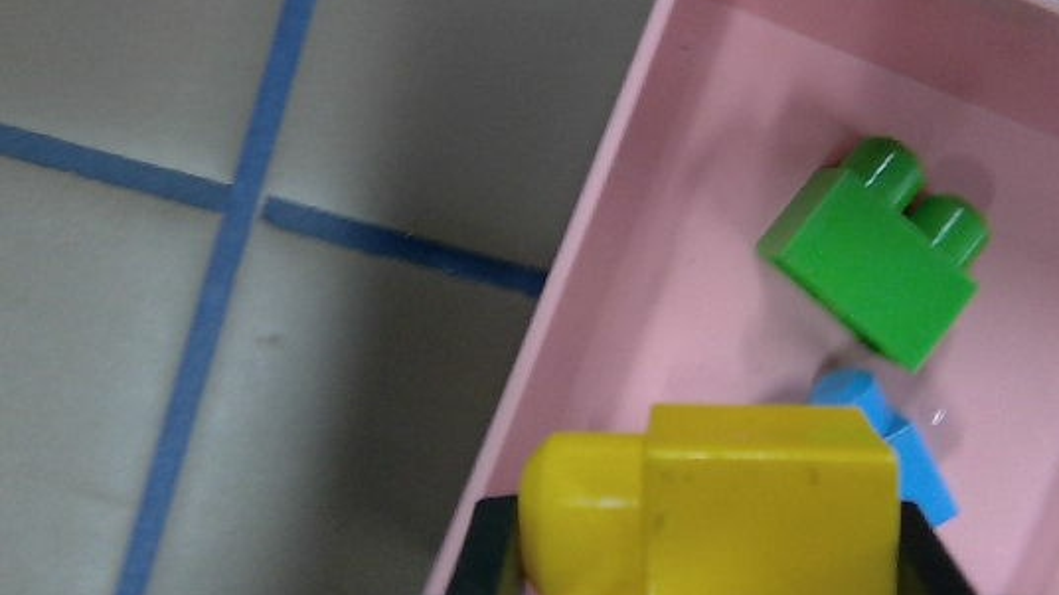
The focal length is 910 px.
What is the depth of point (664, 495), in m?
0.140
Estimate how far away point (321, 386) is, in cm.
28.1
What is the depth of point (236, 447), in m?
0.279
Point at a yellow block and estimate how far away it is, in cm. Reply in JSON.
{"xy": [735, 548], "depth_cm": 13.8}
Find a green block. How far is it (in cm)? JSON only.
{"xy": [880, 259], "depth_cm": 27.8}
